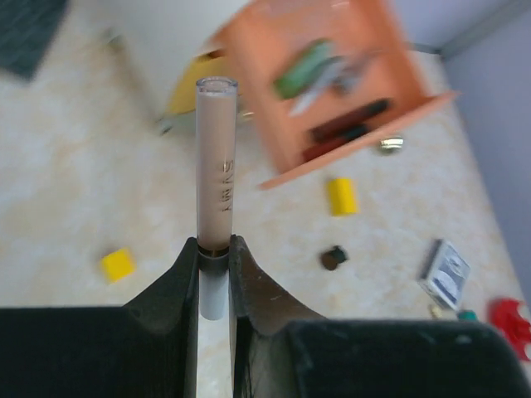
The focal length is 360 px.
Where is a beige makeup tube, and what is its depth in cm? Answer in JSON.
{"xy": [215, 166], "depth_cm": 11.6}
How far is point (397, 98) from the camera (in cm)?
34.7
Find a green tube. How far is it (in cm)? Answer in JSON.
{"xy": [301, 70], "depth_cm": 27.6}
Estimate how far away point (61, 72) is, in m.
0.401
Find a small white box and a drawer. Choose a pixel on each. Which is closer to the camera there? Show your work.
Small white box: pixel (448, 272), depth ≈ 54.1 cm
Drawer: pixel (290, 149), depth ≈ 26.2 cm
Comparison: 26.2 < 54.1
Closer to the camera: drawer
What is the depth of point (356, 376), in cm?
3.0
